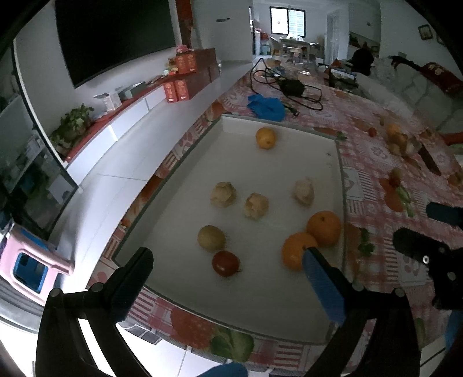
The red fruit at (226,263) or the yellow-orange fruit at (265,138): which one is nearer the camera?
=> the red fruit
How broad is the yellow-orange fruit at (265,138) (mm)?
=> 33 millimetres
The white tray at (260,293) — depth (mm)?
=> 144 millimetres
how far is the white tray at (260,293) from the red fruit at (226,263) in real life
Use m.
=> 0.044 metres
